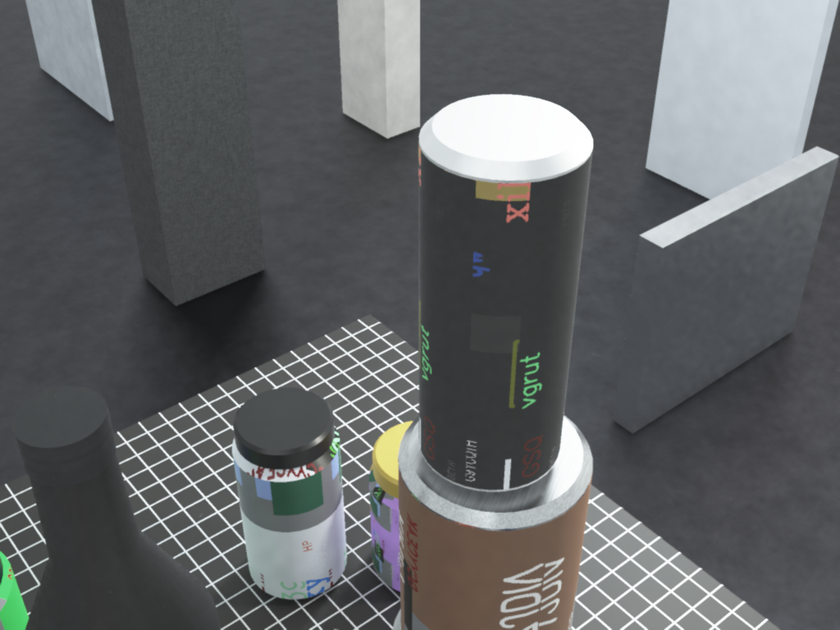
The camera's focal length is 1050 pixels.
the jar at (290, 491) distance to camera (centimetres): 59.1
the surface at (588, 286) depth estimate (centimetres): 246.2
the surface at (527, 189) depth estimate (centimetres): 30.2
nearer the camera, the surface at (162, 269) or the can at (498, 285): can at (498, 285)
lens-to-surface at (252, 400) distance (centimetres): 61.0
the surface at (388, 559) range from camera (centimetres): 63.9
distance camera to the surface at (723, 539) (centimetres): 184.0
